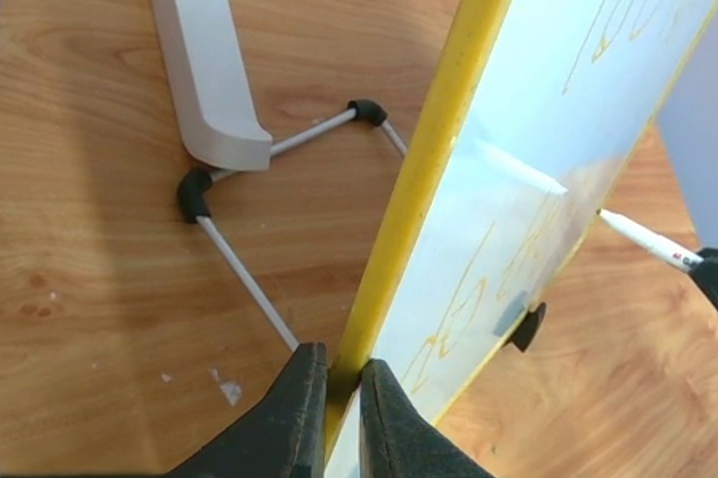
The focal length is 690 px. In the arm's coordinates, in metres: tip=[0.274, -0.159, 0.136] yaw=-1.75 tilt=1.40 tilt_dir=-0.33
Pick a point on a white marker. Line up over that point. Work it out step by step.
White marker: pixel (642, 235)
Spot straight below the gripper: (102, 461)
Offset right in the picture ≈ 0.199 m
Offset up in the picture ≈ 0.121 m
Picture right, in the arm's axes = (cos(yaw), sin(yaw)) = (cos(-1.75), sin(-1.75)) = (-0.178, -0.984)
Picture up, in the arm's axes = (-sin(yaw), cos(yaw)) = (0.984, -0.178)
Move = offset right * picture right + offset up * picture up = 0.199 * (-0.178, -0.984) + 0.121 * (0.984, -0.178) = (0.084, -0.217) m
Target = tip + move = (0.274, -0.159) + (0.084, -0.217) = (0.358, -0.376) m
Distance to move = sqrt(0.084^2 + (-0.217)^2) = 0.233 m
Lined up to begin with (within 0.02 m)? 0.233 >= 0.02, so no
